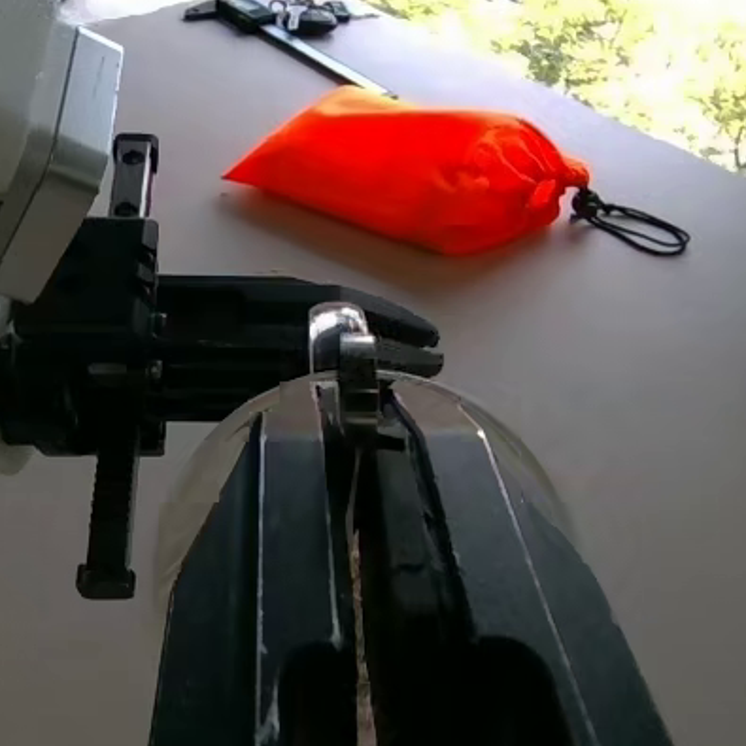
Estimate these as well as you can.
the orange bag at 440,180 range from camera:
42.6 centimetres
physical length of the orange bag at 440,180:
18.8 centimetres
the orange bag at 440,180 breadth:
7.7 centimetres
